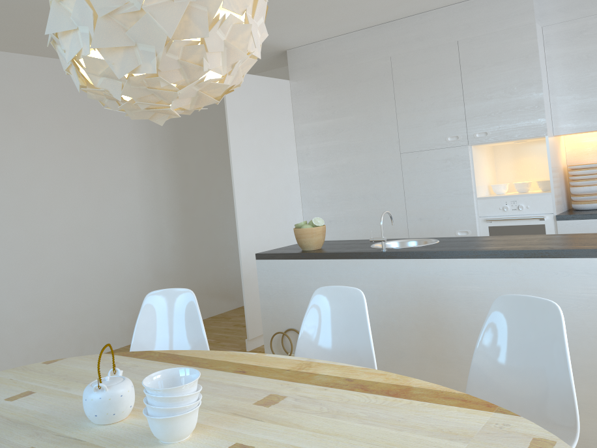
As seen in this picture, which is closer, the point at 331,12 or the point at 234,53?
the point at 234,53

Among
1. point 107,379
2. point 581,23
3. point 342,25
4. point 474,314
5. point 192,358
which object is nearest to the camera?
point 107,379

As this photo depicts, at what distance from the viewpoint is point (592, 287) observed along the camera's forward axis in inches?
103

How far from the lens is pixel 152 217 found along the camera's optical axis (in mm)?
5872

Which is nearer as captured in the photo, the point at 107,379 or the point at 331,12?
the point at 107,379

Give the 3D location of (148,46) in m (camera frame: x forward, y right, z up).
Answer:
(1.41, -0.37, 0.44)

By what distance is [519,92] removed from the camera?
4.38 meters

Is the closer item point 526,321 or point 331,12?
point 526,321

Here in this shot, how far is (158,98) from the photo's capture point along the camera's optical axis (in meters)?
1.56

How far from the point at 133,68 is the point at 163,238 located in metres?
4.69

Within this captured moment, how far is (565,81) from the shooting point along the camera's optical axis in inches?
172

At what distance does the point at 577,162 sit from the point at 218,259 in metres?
3.83

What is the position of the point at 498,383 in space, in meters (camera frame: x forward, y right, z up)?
(2.08, 0.70, -0.55)

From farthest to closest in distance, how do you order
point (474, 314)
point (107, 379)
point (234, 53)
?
point (474, 314) > point (107, 379) > point (234, 53)

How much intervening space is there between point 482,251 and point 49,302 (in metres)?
3.71

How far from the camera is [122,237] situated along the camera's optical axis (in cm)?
557

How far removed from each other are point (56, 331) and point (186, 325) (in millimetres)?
2616

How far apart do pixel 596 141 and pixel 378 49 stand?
6.36 feet

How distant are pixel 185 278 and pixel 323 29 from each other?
117 inches

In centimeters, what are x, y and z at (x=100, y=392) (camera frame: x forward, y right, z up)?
(167, -56, -47)

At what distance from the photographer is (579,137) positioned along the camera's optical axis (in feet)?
15.5

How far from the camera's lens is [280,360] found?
215 cm

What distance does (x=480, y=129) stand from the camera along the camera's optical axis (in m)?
4.59
